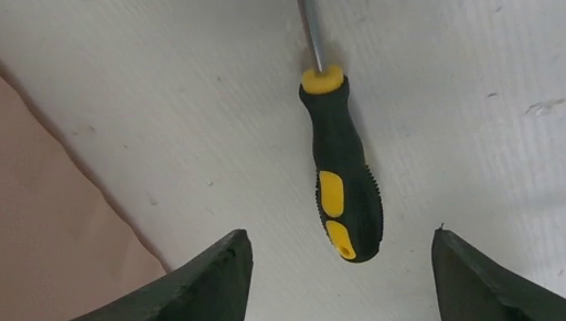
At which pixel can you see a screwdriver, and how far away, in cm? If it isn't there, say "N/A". (344, 177), 21.1 cm
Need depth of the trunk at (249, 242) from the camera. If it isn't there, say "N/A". N/A
